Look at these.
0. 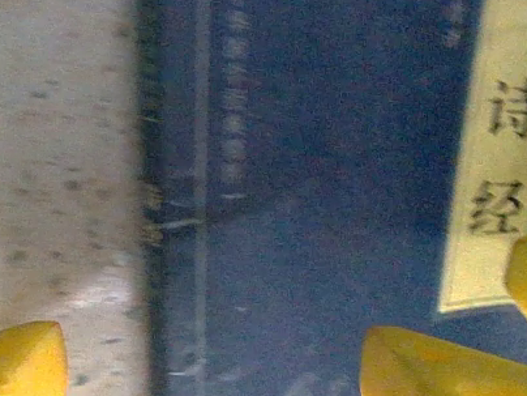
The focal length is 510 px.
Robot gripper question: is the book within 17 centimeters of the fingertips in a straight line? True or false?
True.
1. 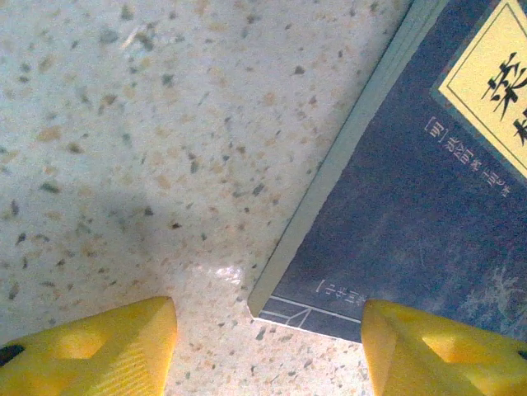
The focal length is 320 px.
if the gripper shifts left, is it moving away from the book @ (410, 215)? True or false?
True.
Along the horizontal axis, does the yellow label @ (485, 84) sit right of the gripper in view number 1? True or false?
True.
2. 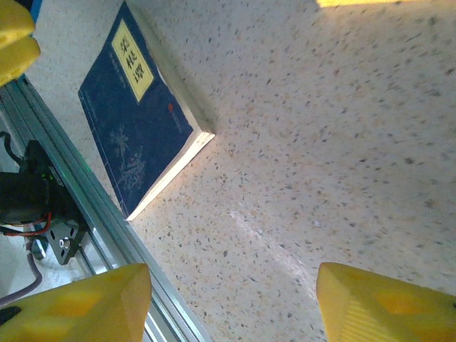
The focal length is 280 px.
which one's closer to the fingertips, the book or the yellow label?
book
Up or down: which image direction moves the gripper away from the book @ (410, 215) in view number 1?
down
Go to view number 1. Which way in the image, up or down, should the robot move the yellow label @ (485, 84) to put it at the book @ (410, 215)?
down
